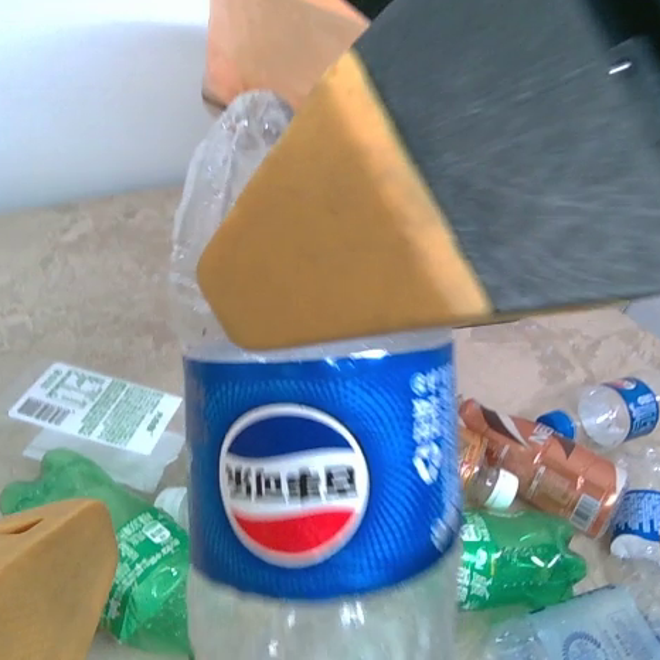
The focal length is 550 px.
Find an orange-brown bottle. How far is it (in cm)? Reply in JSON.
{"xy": [568, 482], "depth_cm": 40.3}
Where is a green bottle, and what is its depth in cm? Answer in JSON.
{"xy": [517, 561], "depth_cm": 33.9}
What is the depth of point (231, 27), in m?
0.306
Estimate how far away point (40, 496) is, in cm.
30.0
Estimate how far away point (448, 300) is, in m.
0.068
